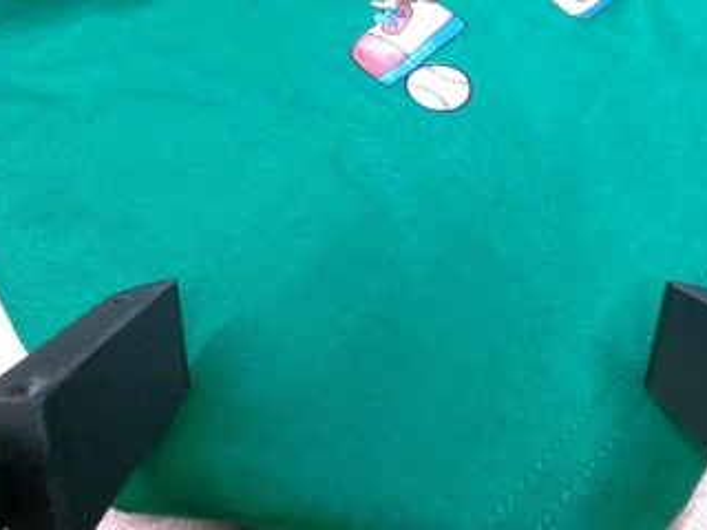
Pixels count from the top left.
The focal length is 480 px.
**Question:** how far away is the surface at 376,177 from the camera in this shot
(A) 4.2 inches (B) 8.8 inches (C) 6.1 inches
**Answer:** (A) 4.2 inches

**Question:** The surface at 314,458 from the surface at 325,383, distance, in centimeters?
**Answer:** 1.3 centimeters.

